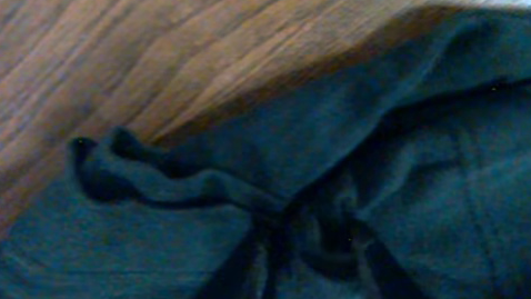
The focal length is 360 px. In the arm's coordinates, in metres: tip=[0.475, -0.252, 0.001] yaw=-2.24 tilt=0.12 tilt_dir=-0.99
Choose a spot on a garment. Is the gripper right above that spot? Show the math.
Garment: pixel (442, 183)
Going straight down, the gripper lands at: (310, 240)
Gap right in the picture ~ 0.031 m
Gap up in the picture ~ 0.019 m
Picture right, in the arm's axes = (cos(yaw), sin(yaw)) = (cos(-2.24), sin(-2.24)) = (-0.620, -0.784)
Picture up, in the arm's axes = (-sin(yaw), cos(yaw)) = (0.784, -0.620)
Move = gap right * picture right + gap up * picture up = 0.031 * (-0.620, -0.784) + 0.019 * (0.784, -0.620) = (-0.004, -0.036) m
New position = tip + move = (0.475, -0.252) + (-0.004, -0.036) = (0.471, -0.288) m
Distance to move = sqrt((-0.004)**2 + (-0.036)**2) = 0.036 m
Lined up (within 0.02 m)? 0.036 >= 0.02, so no
